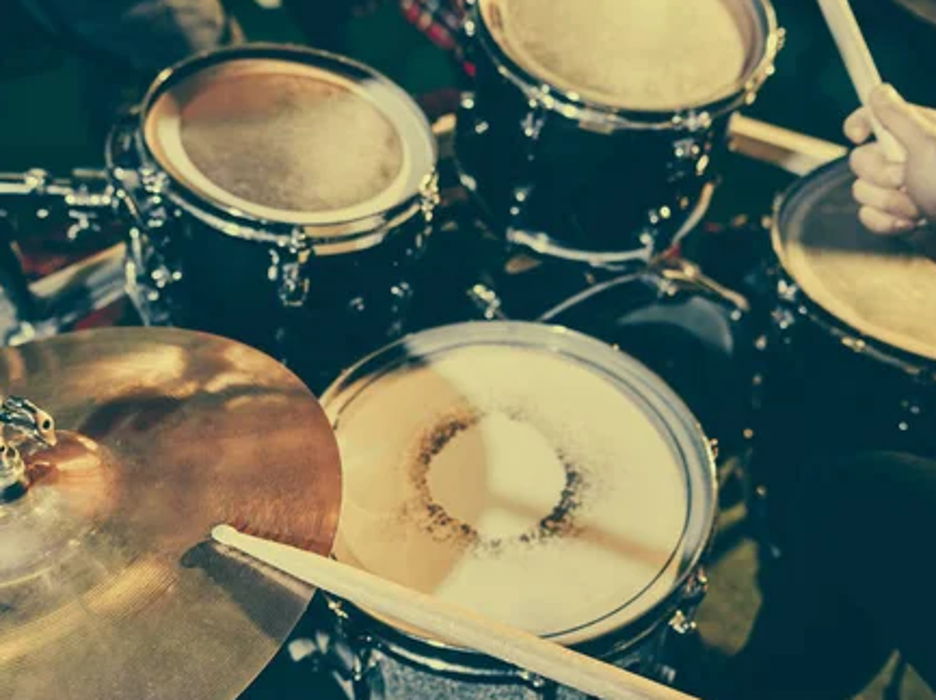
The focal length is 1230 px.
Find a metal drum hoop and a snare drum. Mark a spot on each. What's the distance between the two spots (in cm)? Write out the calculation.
Metal drum hoop: pixel (610, 370), depth ≈ 101.8 cm
Snare drum: pixel (513, 517), depth ≈ 90.4 cm
Offset across the image ≈ 13.4 cm
Depth offset = 101.8 - 90.4 = 11.4 cm
Straight-line distance = sqrt(offset across the image^2 + depth offset^2) = sqrt(13.4^2 + 11.4^2) = 17.6 cm
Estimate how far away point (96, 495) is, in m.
0.746
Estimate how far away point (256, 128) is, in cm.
108.7
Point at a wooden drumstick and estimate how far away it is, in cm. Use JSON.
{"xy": [511, 647], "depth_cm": 69.2}
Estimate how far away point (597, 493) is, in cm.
92.7
